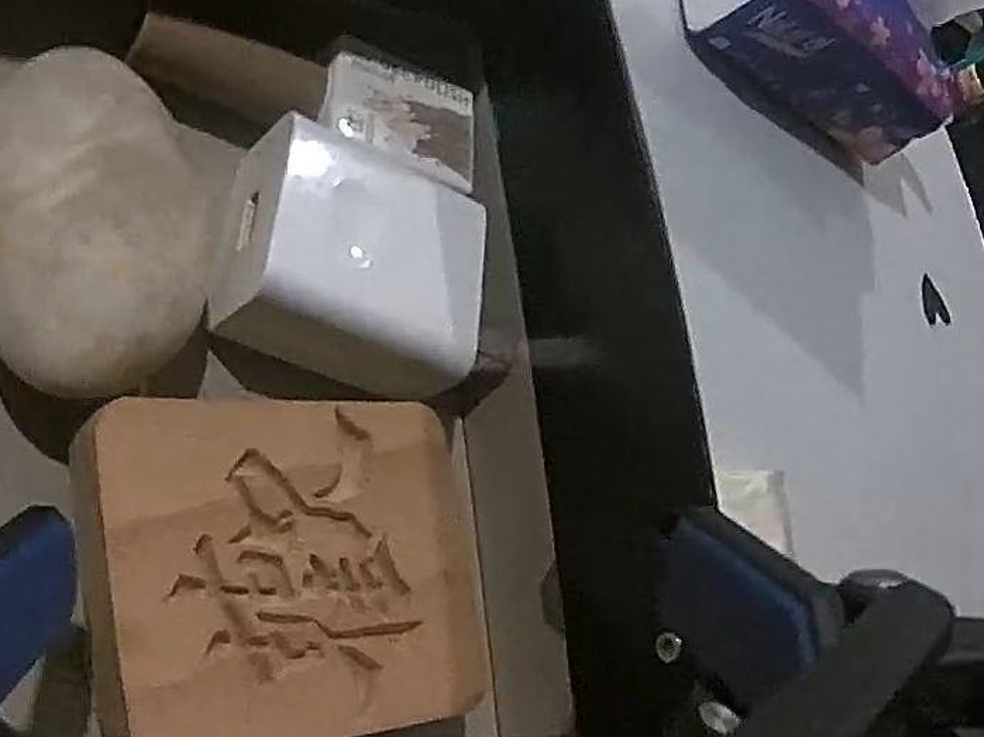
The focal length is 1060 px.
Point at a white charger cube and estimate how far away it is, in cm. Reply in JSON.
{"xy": [355, 274], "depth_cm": 20.5}
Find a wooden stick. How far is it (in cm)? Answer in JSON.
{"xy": [207, 62], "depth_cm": 22.0}
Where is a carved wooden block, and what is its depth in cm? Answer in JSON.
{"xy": [285, 577], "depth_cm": 18.1}
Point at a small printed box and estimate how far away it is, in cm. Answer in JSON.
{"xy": [405, 112], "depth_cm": 24.0}
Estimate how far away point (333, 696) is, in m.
0.18
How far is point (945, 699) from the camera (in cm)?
8.1
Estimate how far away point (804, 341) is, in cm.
34.5
